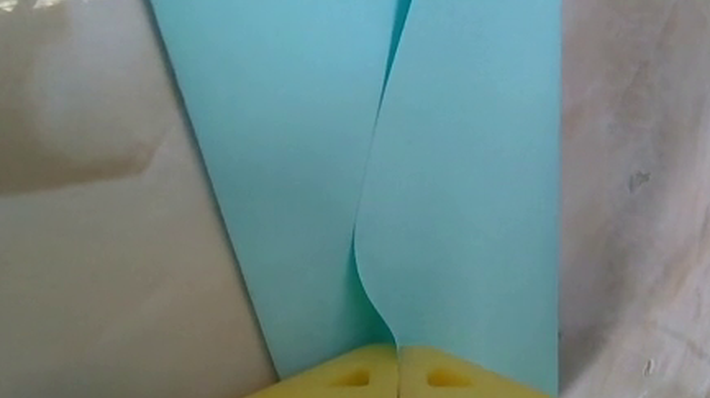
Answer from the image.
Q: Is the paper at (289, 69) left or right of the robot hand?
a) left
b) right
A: a
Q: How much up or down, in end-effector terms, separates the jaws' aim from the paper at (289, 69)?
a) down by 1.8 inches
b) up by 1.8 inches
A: b
